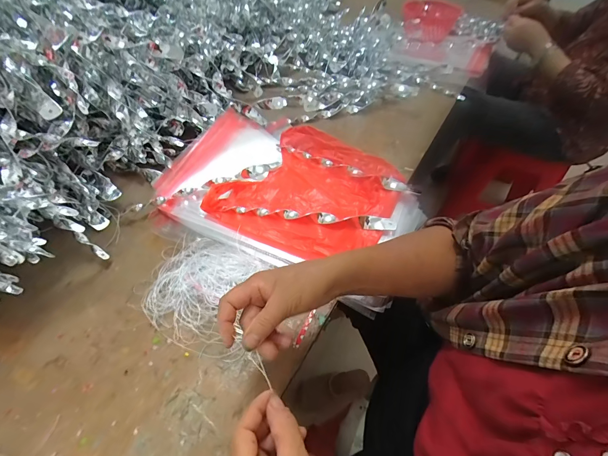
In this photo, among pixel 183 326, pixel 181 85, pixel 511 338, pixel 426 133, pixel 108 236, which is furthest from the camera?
pixel 426 133

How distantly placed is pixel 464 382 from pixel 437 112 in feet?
2.232

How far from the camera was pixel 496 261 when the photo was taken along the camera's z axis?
30.1 cm

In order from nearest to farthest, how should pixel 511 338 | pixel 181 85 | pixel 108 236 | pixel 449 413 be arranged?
pixel 511 338, pixel 449 413, pixel 108 236, pixel 181 85

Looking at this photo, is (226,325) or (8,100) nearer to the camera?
(226,325)

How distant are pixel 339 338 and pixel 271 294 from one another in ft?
2.545

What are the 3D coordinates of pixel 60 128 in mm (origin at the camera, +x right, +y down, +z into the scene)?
(-382, -157, 475)

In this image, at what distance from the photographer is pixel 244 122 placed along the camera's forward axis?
622 mm

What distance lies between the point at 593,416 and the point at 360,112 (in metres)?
0.690

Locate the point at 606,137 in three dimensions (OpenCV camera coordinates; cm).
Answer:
(90.6, -27.1, 90.9)

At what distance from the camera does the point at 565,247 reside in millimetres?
225

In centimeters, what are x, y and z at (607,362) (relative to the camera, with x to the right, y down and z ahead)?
(17.3, 7.7, 17.3)

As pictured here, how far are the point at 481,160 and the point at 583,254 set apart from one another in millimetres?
1372

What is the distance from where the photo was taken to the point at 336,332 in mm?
1006

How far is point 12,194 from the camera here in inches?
14.53

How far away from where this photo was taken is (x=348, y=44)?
0.883 metres

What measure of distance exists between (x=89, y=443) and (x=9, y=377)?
0.144 meters

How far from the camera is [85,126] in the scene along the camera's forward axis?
20.12 inches

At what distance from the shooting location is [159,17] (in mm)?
616

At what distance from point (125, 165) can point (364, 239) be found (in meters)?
0.480

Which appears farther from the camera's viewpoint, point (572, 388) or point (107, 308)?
point (107, 308)

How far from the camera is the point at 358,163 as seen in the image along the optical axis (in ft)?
1.924

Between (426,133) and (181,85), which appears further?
(426,133)
